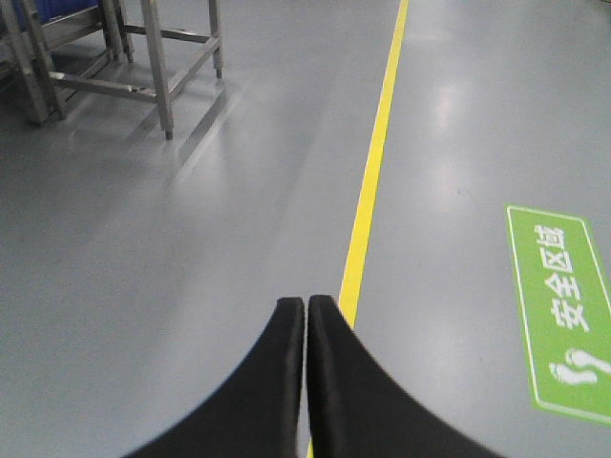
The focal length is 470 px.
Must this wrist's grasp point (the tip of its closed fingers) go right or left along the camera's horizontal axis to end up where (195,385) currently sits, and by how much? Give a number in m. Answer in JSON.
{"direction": "left", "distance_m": 0.263}

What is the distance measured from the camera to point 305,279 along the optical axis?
140.4 cm

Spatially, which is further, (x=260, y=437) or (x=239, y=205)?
(x=239, y=205)

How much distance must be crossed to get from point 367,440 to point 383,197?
167.9 cm

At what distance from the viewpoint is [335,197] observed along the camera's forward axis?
1696mm

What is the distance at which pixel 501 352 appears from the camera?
1266mm

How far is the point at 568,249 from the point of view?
158.2 cm

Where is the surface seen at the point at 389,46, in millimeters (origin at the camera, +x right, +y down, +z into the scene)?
(489, -961, 2728)

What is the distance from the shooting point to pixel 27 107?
1875 mm

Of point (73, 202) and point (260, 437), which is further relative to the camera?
point (73, 202)

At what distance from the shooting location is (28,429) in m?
1.043

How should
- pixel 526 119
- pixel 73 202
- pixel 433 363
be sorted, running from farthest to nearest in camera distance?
pixel 526 119, pixel 73 202, pixel 433 363

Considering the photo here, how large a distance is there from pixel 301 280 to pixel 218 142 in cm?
77.6

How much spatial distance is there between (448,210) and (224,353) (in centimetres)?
93.7

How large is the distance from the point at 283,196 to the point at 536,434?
3.347ft

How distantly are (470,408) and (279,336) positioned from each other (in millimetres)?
1207

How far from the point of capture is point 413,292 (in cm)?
139.6

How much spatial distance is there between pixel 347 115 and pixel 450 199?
650mm

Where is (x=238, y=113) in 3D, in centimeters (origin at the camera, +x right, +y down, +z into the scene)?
(-29.4, -44.1, 207.8)

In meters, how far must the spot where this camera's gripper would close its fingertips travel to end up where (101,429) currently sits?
1.127

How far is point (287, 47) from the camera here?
8.634 ft

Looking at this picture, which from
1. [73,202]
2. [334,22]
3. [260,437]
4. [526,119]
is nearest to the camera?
[260,437]

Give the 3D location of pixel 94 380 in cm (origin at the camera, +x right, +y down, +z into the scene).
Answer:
(-50.1, 40.0, 113.6)

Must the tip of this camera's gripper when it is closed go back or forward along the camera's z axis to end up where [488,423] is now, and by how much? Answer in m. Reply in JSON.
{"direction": "forward", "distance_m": 0.998}

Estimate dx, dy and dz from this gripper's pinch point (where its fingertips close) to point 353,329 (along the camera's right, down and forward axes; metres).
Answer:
(0.132, 0.287, 1.161)

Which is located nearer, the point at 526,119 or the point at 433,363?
the point at 433,363

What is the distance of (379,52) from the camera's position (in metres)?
2.661
